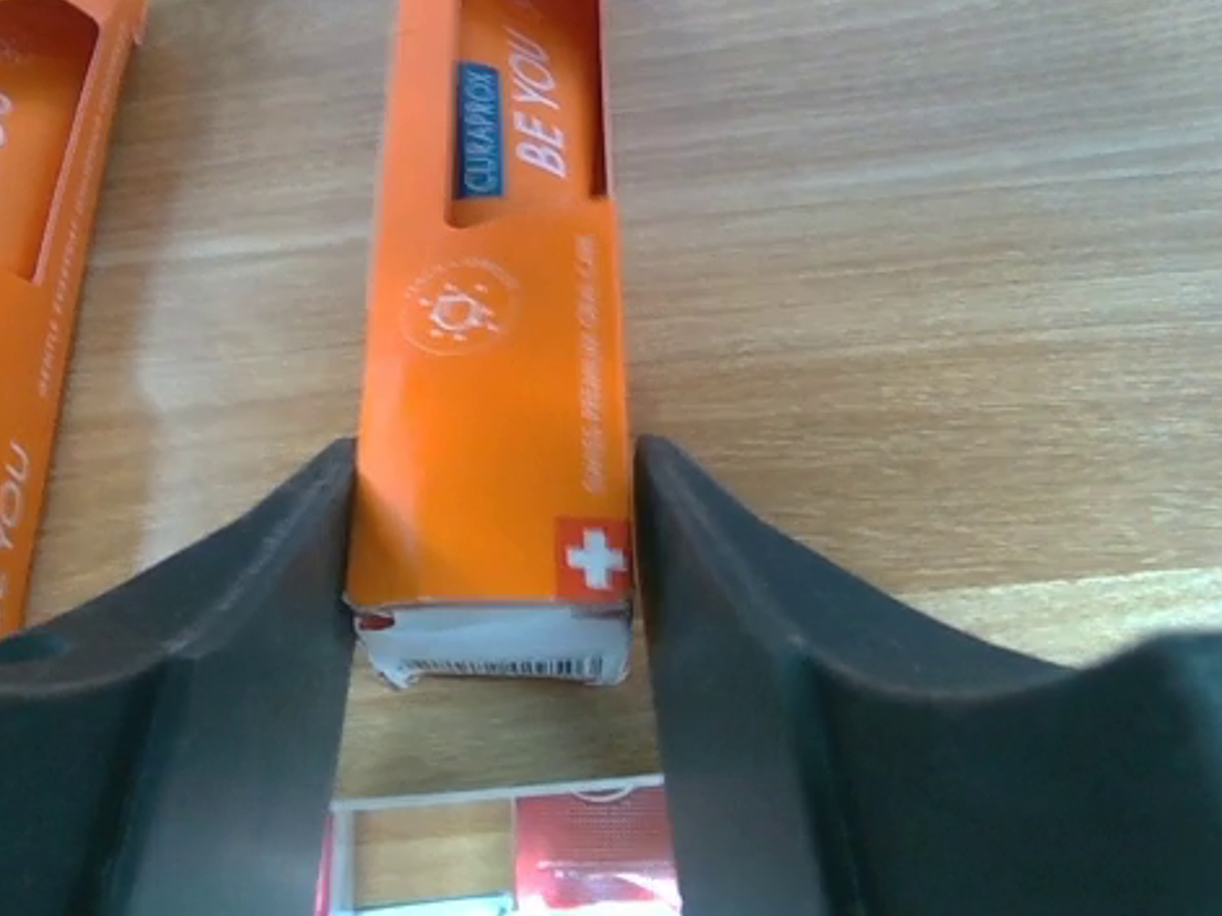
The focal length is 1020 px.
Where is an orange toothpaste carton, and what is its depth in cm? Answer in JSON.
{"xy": [494, 554], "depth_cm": 12.3}
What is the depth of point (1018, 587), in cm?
15.1
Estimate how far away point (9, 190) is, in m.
0.174
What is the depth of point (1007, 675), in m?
0.069
